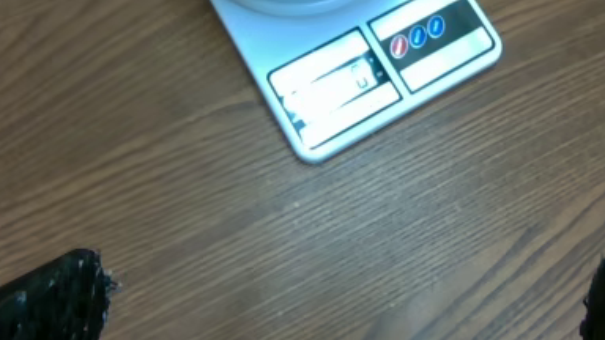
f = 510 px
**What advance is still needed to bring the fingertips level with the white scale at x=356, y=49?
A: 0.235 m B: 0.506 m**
A

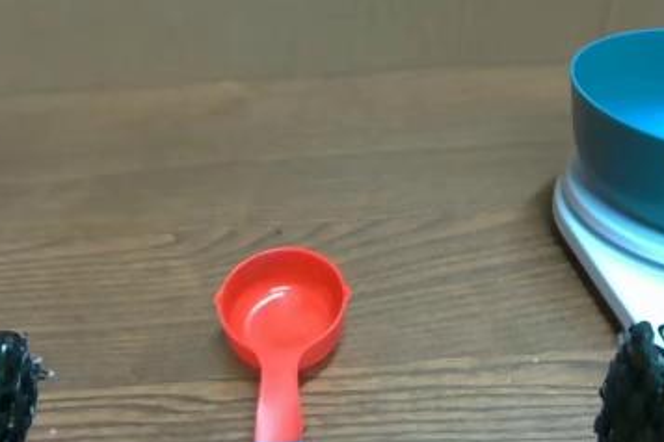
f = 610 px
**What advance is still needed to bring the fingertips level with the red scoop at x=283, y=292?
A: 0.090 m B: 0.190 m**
B

